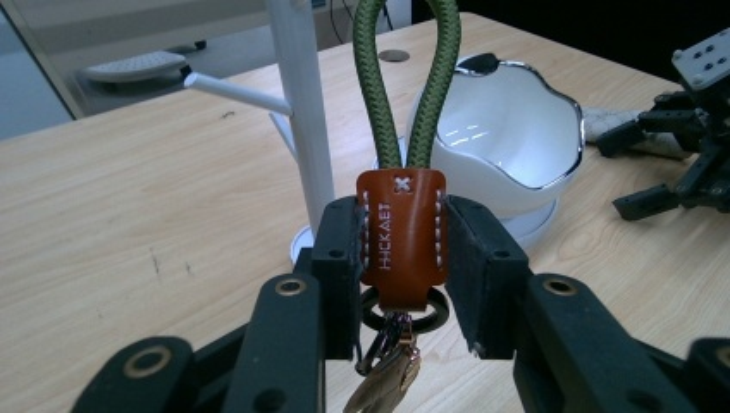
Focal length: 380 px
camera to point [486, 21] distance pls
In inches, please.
26.6
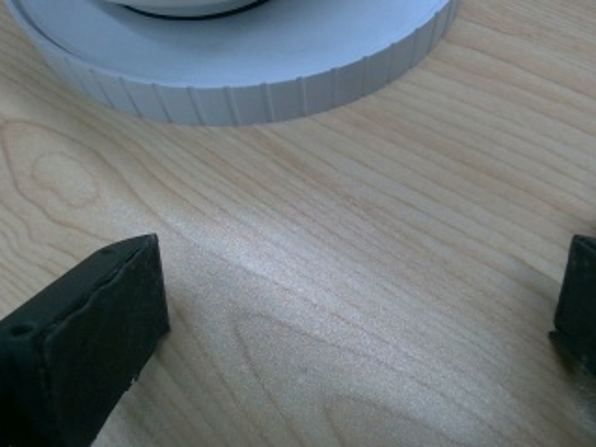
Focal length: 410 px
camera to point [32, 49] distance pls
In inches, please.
5.7
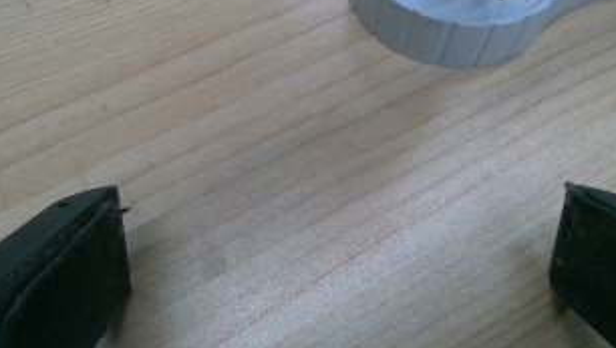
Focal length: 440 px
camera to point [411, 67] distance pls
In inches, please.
4.8
